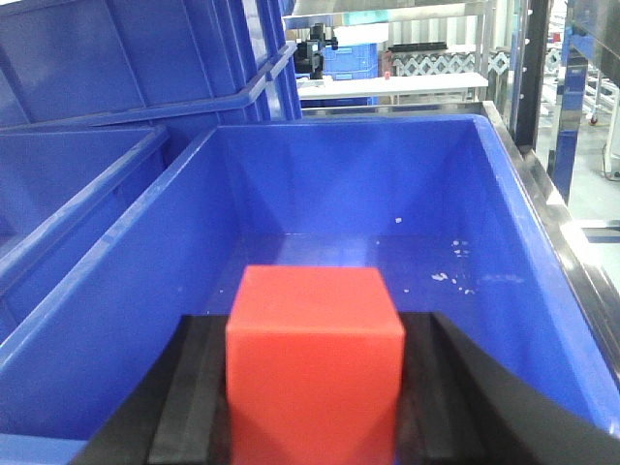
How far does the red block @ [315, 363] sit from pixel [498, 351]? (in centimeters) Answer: about 39.0cm
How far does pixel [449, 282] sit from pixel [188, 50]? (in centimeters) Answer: about 42.7cm
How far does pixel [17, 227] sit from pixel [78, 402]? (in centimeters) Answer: about 50.9cm
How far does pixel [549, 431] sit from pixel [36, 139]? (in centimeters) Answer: about 75.1cm
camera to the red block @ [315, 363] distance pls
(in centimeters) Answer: about 8.2cm
